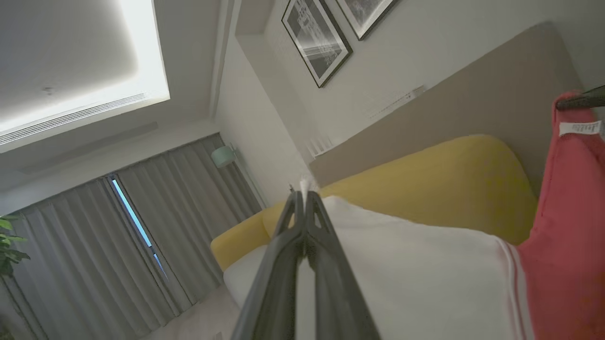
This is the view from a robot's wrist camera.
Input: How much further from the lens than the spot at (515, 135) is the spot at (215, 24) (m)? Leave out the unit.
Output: 1.26
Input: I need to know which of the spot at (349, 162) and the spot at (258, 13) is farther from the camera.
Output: spot at (258, 13)
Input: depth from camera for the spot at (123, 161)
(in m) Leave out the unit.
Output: 2.97
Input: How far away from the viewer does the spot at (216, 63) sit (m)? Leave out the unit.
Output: 2.40
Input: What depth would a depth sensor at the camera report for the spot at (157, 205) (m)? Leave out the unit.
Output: 3.07
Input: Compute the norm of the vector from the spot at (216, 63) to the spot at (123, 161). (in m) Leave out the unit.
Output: 1.83
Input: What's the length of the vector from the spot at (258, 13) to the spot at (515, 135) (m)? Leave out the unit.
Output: 1.94
